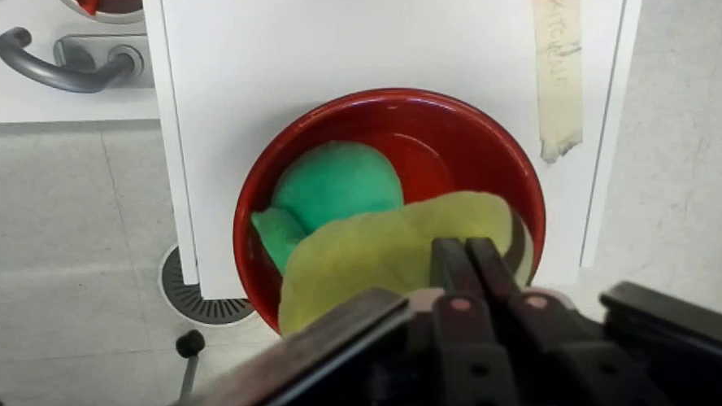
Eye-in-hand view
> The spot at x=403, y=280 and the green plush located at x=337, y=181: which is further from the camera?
green plush located at x=337, y=181
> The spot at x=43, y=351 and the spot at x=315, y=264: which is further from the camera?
spot at x=43, y=351
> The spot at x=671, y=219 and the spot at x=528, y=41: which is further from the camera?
spot at x=671, y=219
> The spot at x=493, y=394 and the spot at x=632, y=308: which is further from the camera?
spot at x=632, y=308
